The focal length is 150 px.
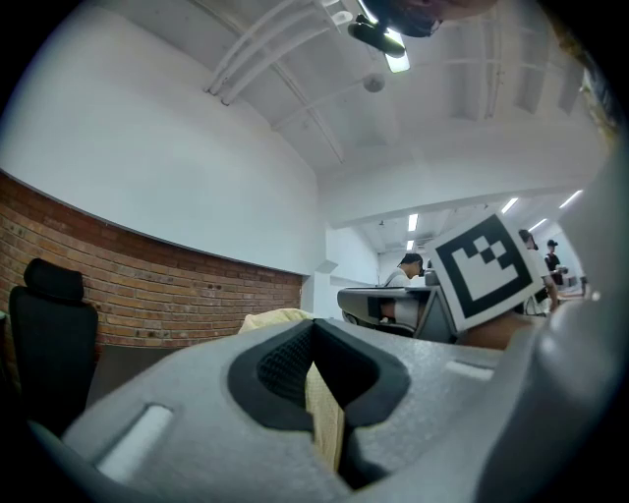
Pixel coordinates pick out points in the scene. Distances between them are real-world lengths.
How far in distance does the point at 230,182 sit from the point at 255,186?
25.1 cm

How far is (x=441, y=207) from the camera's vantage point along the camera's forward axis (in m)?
1.433

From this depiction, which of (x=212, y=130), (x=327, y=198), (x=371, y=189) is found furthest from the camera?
(x=327, y=198)

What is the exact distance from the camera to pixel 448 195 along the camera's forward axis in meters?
1.285

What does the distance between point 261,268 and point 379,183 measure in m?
1.771

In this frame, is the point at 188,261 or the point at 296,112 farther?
the point at 296,112

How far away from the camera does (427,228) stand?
14.224ft

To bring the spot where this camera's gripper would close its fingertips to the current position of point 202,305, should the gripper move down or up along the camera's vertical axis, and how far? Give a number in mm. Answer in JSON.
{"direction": "down", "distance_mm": 354}

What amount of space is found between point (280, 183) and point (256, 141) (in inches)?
20.26

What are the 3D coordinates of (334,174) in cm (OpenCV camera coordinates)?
(32.0, -117.6, 216.6)

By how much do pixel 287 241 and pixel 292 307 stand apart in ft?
2.641

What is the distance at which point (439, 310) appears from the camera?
0.078 m

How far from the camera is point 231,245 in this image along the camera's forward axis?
3.399 feet

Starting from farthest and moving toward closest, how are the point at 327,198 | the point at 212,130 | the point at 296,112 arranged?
1. the point at 327,198
2. the point at 296,112
3. the point at 212,130

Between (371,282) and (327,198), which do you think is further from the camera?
(371,282)

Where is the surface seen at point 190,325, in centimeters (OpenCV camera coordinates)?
(-86.2, 53.3, 78.4)

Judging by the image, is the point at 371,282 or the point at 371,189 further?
the point at 371,282

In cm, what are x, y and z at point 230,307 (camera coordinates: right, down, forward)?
(-68.8, 47.6, 108.0)

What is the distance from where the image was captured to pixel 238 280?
3.864 ft

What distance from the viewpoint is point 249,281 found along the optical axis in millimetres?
1268

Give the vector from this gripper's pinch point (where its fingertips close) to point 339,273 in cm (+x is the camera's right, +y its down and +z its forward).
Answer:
(44.3, 38.1, 248.1)

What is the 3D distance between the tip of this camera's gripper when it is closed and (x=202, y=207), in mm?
1122

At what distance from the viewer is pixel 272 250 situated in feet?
4.549

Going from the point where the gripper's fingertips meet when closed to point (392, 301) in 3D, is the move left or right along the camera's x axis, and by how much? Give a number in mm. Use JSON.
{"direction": "right", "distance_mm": 61}

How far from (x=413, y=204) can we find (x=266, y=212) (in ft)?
5.322

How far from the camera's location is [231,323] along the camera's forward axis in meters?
1.060

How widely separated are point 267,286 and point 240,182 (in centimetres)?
101.6
